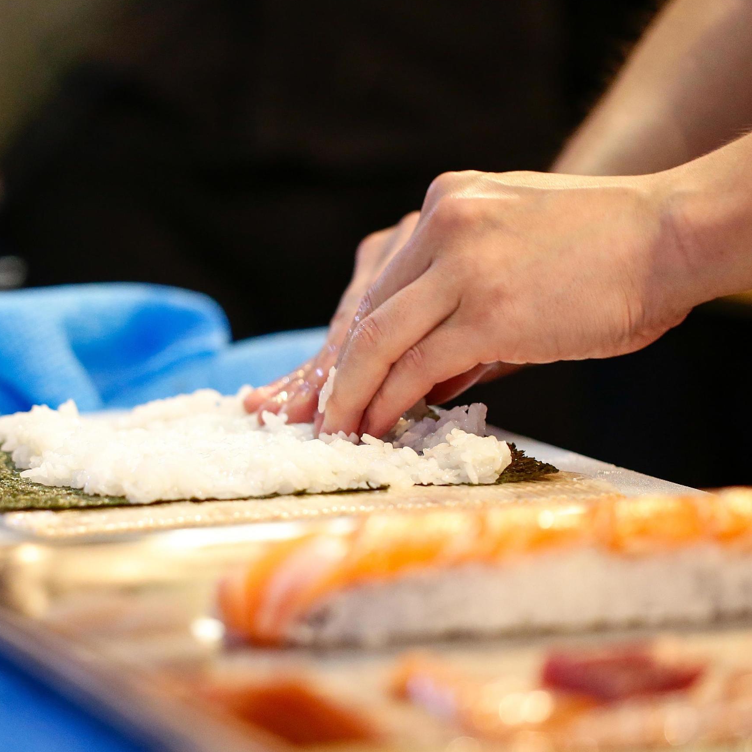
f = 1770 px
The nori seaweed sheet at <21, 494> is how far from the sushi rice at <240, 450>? 6.3 centimetres
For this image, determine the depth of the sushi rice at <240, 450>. 50.4 centimetres
